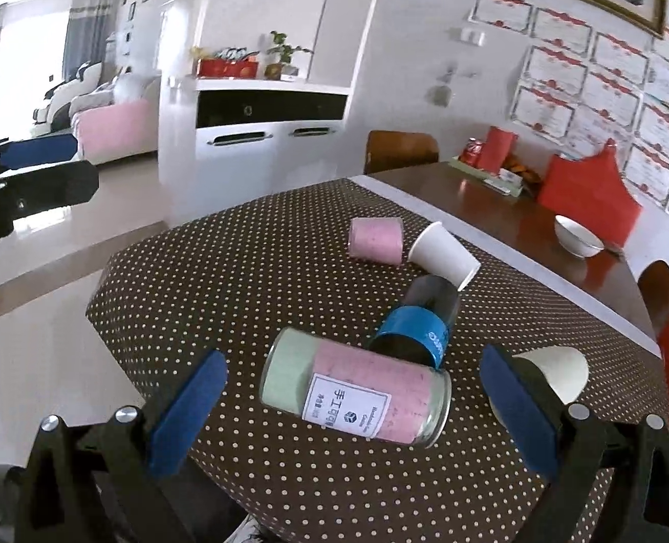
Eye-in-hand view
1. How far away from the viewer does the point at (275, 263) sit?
41.1 centimetres
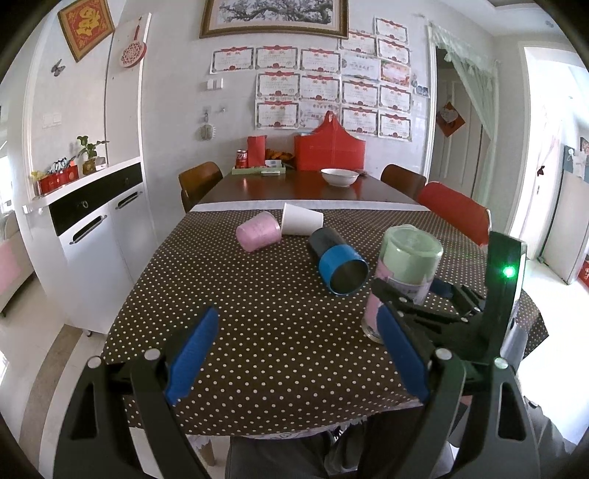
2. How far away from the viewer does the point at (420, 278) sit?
20.2 centimetres
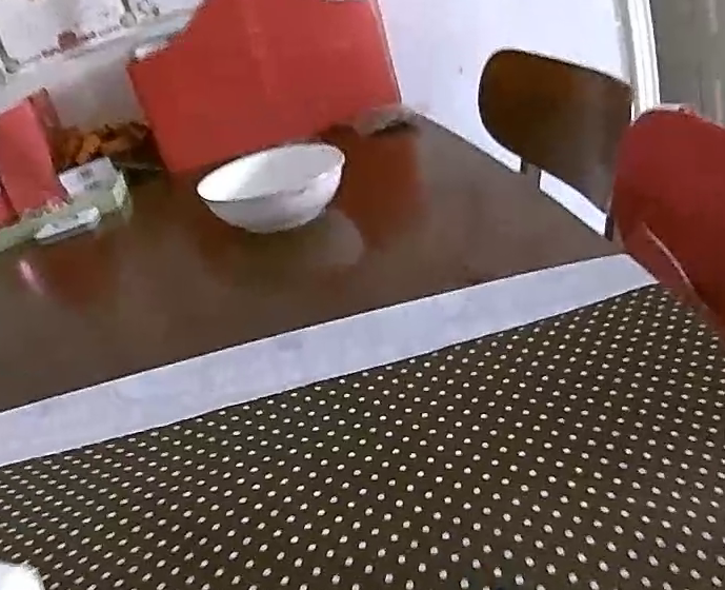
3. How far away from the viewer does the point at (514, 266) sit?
56.1 centimetres
